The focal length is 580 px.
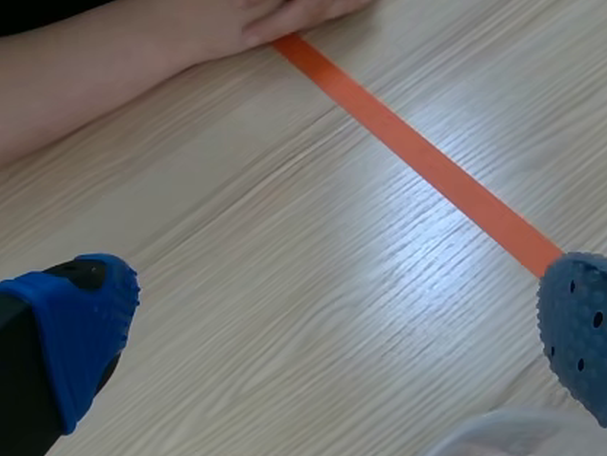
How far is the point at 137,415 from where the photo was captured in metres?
0.293

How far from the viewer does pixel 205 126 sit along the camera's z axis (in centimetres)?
38.9

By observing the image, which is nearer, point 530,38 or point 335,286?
point 335,286

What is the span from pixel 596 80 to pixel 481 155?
0.085 m

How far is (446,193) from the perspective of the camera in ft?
1.065

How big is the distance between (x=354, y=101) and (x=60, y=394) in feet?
1.022

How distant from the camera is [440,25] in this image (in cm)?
39.3

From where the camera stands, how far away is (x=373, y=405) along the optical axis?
0.892 ft

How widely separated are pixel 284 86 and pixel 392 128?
0.278 feet

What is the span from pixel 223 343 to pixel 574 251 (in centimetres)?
18.8

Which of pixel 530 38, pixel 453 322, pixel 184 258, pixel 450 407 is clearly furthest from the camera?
pixel 530 38

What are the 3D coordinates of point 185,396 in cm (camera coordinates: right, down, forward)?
(-6.1, 8.8, 29.3)

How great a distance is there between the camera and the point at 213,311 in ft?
1.036

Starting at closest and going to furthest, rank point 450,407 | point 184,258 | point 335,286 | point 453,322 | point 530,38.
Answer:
point 450,407, point 453,322, point 335,286, point 184,258, point 530,38

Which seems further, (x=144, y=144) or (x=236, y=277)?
(x=144, y=144)

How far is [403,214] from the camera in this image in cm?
32.3

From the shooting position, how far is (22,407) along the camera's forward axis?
0.272 feet

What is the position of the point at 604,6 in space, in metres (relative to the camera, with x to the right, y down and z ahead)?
(0.192, -0.141, 0.372)

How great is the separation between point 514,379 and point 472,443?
0.037 meters

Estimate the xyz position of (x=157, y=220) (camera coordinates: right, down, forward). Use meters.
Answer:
(-0.091, -0.004, 0.356)

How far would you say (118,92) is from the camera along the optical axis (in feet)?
1.315

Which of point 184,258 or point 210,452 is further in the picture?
point 184,258

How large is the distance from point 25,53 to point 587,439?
395mm
